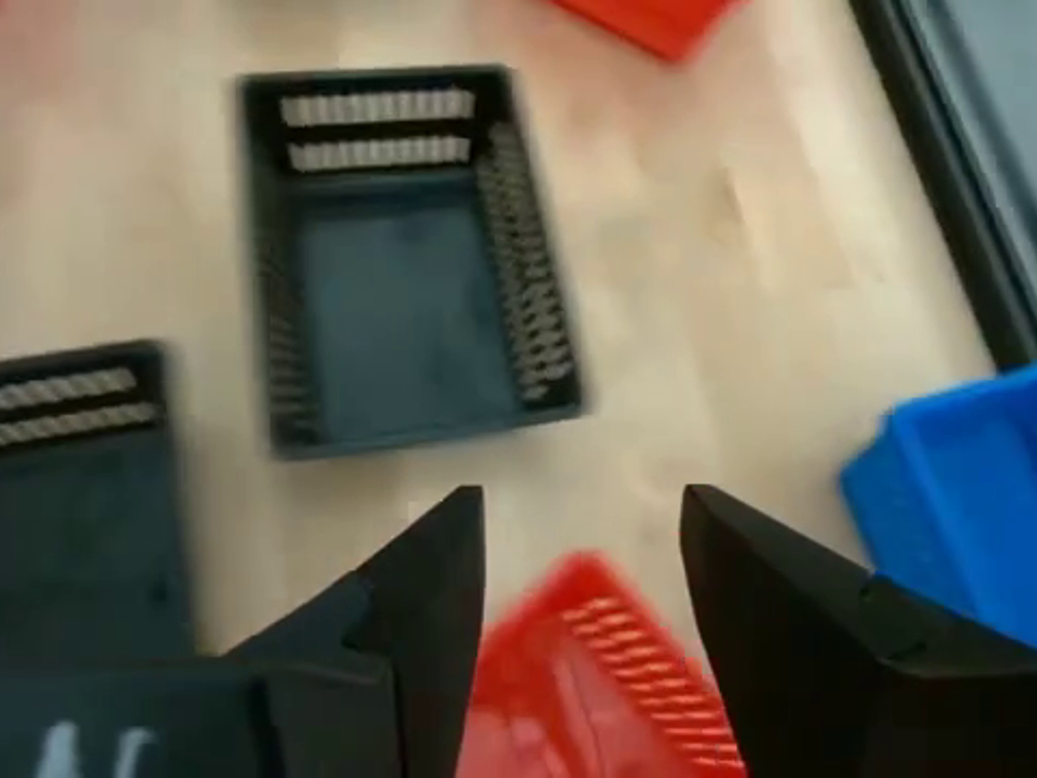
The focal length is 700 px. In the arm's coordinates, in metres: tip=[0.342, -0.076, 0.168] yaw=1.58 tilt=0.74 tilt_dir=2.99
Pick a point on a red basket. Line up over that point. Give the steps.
Red basket: at (595, 705)
Where the gripper would land: (478, 602)
Error right in the image ~ 0.045 m
Error up in the image ~ -0.037 m
Image right, in the arm's axes = (cos(yaw), sin(yaw)) = (cos(1.58), sin(1.58)) = (-0.009, 1.000)
Image up, in the arm's axes = (-sin(yaw), cos(yaw)) = (-1.000, -0.009)
Move = error right * image right + error up * image up = 0.045 * (-0.009, 1.000) + (-0.037) * (-1.000, -0.009) = (0.037, 0.045) m
Goal = tip + move = (0.342, -0.076) + (0.037, 0.045) = (0.379, -0.031) m
Length of the move = sqrt(0.037**2 + 0.045**2) = 0.058 m
Lined up before moving (within 0.02 m)? 0.058 >= 0.02, so no
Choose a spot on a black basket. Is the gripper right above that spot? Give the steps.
Black basket: at (418, 349)
Where the gripper would land: (478, 602)
Error right in the image ~ -0.028 m
Error up in the image ~ 0.101 m
Image right, in the arm's axes = (cos(yaw), sin(yaw)) = (cos(1.58), sin(1.58)) = (-0.009, 1.000)
Image up, in the arm's axes = (-sin(yaw), cos(yaw)) = (-1.000, -0.009)
Move = error right * image right + error up * image up = -0.028 * (-0.009, 1.000) + 0.101 * (-1.000, -0.009) = (-0.101, -0.029) m
Goal = tip + move = (0.342, -0.076) + (-0.101, -0.029) = (0.241, -0.105) m
Length of the move = sqrt((-0.101)**2 + (-0.029)**2) = 0.105 m
Lined up (within 0.02 m)? 0.105 >= 0.02, so no
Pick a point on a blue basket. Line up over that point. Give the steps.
Blue basket: at (1022, 493)
Where the gripper would land: (478, 602)
Error right in the image ~ 0.248 m
Error up in the image ~ 0.051 m
Image right, in the arm's axes = (cos(yaw), sin(yaw)) = (cos(1.58), sin(1.58)) = (-0.009, 1.000)
Image up, in the arm's axes = (-sin(yaw), cos(yaw)) = (-1.000, -0.009)
Move = error right * image right + error up * image up = 0.248 * (-0.009, 1.000) + 0.051 * (-1.000, -0.009) = (-0.053, 0.248) m
Goal = tip + move = (0.342, -0.076) + (-0.053, 0.248) = (0.289, 0.172) m
Length of the move = sqrt((-0.053)**2 + 0.248**2) = 0.254 m
Lined up before moving (within 0.02 m)? 0.254 >= 0.02, so no
